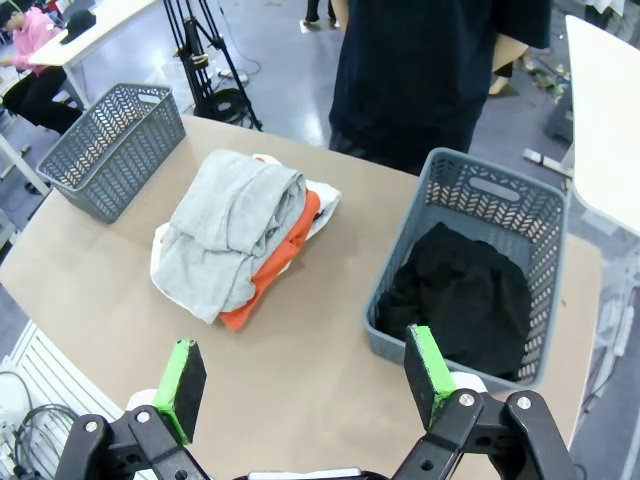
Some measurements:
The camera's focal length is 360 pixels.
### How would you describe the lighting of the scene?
Bright indoor lighting

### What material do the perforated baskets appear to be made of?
Grey plastic

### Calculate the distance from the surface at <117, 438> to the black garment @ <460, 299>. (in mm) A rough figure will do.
444 mm

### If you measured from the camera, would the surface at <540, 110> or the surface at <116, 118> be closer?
The surface at <116, 118>

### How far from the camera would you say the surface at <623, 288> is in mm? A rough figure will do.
1300 mm

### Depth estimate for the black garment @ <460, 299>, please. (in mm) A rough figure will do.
455 mm

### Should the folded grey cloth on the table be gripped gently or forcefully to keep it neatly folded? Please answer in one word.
Gently

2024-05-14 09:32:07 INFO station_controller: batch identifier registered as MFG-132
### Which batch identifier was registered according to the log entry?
MFG-132

